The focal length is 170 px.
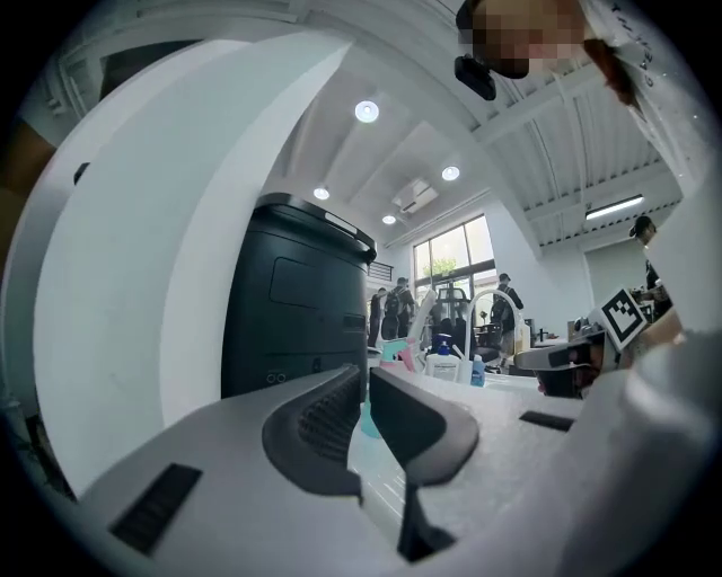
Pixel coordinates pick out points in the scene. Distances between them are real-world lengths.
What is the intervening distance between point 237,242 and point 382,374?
13.78 inches

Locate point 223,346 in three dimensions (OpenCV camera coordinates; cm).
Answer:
(-31.6, 13.8, 31.2)

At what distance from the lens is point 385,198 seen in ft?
17.139

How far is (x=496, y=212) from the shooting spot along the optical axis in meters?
3.585

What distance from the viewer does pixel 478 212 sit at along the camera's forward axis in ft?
13.486

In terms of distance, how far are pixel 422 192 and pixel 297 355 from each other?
5651 mm

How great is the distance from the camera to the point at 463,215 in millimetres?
4602

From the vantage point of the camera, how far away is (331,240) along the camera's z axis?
55.3 centimetres

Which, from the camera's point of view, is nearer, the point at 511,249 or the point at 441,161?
the point at 511,249

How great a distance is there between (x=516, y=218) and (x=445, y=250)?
136.27 inches

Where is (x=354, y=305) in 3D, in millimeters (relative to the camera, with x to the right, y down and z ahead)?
(-29, 71, 596)

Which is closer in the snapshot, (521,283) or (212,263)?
(212,263)

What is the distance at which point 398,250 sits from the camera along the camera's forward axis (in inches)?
272.91

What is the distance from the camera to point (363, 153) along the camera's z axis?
3.843m

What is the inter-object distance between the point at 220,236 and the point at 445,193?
19.606 ft

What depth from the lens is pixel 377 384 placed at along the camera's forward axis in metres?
0.089

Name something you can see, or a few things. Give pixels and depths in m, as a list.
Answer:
- spray bottle [395, 352]: 0.317 m

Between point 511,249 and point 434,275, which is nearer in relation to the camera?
point 511,249
